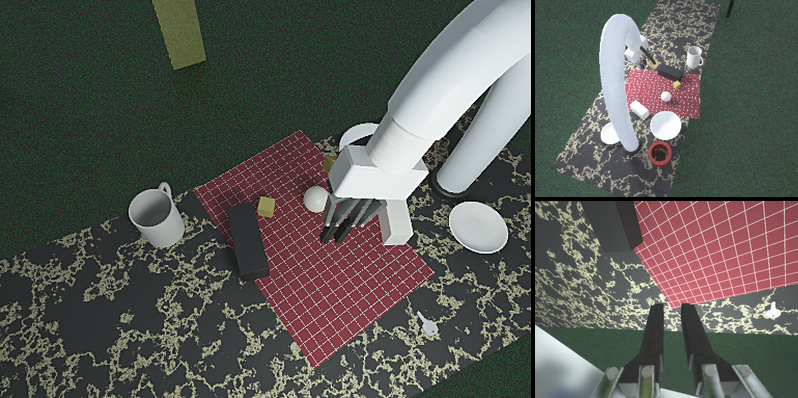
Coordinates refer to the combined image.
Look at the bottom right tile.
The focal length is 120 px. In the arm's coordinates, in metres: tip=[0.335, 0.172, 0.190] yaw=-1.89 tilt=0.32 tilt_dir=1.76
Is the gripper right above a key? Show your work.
Key: at (773, 311)
Where the gripper would land: (694, 244)
Error right in the picture ≈ 0.185 m
Error up in the picture ≈ -0.124 m
Picture right, in the arm's axes = (cos(yaw), sin(yaw)) = (cos(-1.89), sin(-1.89)) = (-0.314, -0.949)
Picture up, in the arm's axes = (-sin(yaw), cos(yaw)) = (0.949, -0.314)
Move = error right × picture right + error up × picture up = 0.185 × (-0.314, -0.949) + (-0.124) × (0.949, -0.314) = (-0.176, -0.137) m
Goal = tip + move = (0.335, 0.172) + (-0.176, -0.137) = (0.159, 0.035) m
Distance to move = √((-0.176)² + (-0.137)²) = 0.223 m
Lined up (within 0.02 m)? 0.223 ≥ 0.02, so no
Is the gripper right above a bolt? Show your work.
Bolt: at (631, 293)
Where the gripper would land: (694, 244)
Error right in the picture ≈ -0.153 m
Error up in the picture ≈ -0.141 m
Picture right, in the arm's axes = (cos(yaw), sin(yaw)) = (cos(-1.89), sin(-1.89)) = (-0.314, -0.949)
Picture up, in the arm's axes = (-sin(yaw), cos(yaw)) = (0.949, -0.314)
Move = error right × picture right + error up × picture up = -0.153 × (-0.314, -0.949) + (-0.141) × (0.949, -0.314) = (-0.086, 0.189) m
Goal = tip + move = (0.335, 0.172) + (-0.086, 0.189) = (0.249, 0.361) m
Distance to move = √((-0.086)² + 0.189²) = 0.208 m
Lined up (within 0.02 m)? 0.208 ≥ 0.02, so no
